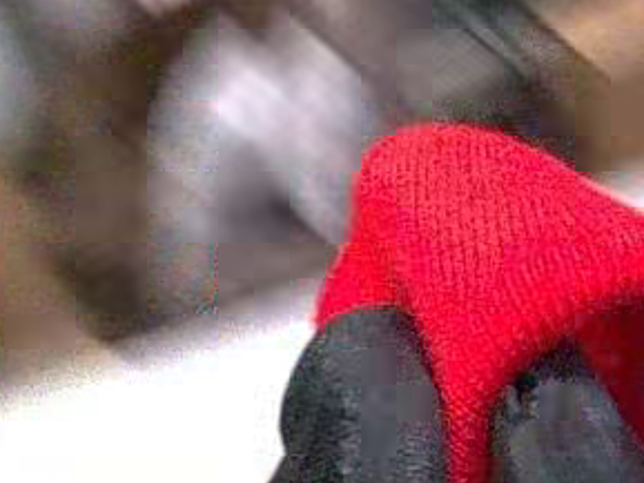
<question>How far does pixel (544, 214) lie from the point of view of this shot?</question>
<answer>0.077 m.</answer>
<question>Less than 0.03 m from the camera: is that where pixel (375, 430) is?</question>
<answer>No.</answer>
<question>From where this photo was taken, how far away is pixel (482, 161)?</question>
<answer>0.089 m.</answer>
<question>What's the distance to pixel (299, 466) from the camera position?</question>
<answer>0.066 m.</answer>
